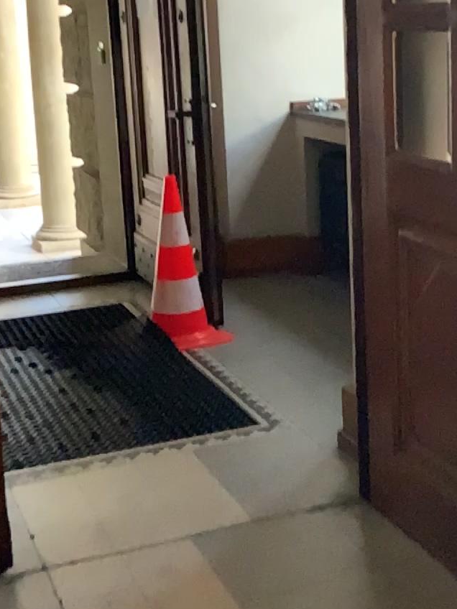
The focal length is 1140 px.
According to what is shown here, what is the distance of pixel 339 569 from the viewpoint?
3011mm

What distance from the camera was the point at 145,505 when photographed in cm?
350

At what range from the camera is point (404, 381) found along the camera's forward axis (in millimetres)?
3132

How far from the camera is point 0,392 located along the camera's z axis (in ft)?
14.9

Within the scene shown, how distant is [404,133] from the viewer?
3.01 metres

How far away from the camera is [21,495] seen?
3610 millimetres

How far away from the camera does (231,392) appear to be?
4.44 meters
